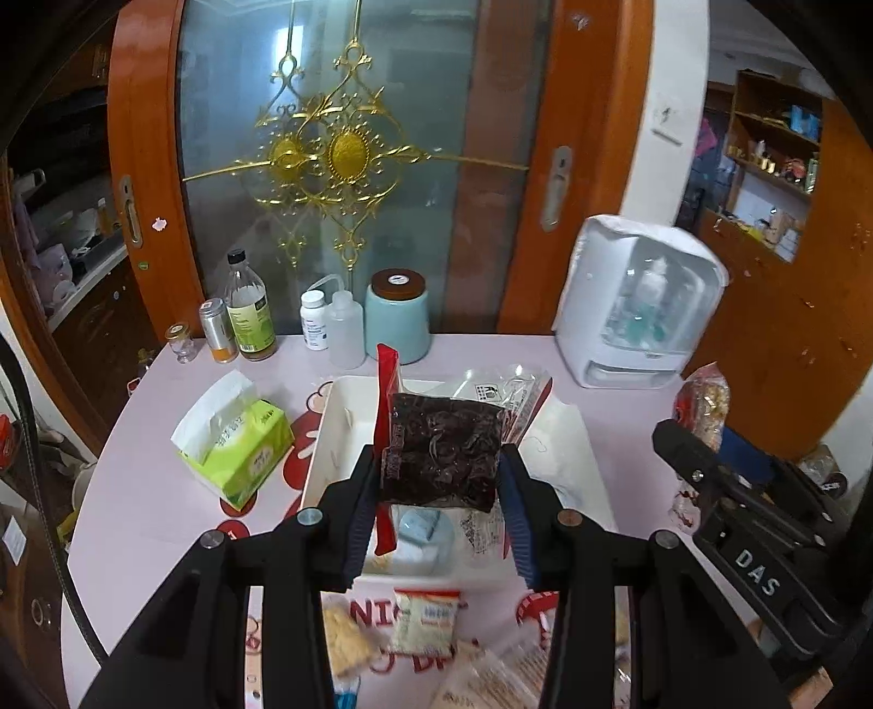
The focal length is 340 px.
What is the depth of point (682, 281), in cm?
44.5
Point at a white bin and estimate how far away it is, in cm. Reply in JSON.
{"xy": [568, 437], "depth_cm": 41.9}
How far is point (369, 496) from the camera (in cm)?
9.7
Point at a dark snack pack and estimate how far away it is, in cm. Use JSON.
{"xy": [441, 453], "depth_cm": 11.4}
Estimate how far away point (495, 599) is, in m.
0.30
